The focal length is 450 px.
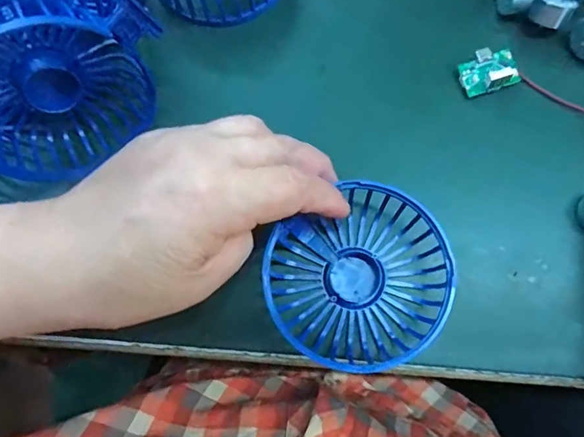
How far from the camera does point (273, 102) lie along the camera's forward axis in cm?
27.8

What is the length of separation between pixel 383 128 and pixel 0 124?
21.1 centimetres

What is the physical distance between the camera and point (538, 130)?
0.251m

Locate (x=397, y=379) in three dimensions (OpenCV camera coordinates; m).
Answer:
(0.087, 0.133, 0.364)

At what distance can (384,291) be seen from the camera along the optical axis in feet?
0.775

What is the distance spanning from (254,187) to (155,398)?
7.14 inches

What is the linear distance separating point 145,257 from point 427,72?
197mm

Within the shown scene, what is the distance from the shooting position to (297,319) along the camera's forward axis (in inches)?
9.25

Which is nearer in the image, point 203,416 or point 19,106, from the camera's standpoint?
point 19,106

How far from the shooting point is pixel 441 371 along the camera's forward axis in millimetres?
231

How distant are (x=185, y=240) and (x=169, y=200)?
1.6cm

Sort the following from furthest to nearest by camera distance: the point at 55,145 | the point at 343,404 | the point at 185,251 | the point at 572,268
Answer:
the point at 343,404, the point at 55,145, the point at 572,268, the point at 185,251

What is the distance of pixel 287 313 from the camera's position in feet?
0.772

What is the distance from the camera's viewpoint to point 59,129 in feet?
0.850

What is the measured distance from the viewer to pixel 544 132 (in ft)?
0.820

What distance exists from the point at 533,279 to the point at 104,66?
0.260 metres

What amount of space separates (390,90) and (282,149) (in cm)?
10.6

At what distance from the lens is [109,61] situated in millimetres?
248

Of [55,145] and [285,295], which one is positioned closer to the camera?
[285,295]

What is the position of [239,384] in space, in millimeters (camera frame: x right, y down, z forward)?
(-37, 118, 316)

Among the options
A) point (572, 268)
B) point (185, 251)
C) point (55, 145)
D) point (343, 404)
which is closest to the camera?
point (185, 251)

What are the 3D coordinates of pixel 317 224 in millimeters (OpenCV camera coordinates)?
(14, 3, 244)

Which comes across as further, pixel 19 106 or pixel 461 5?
pixel 461 5
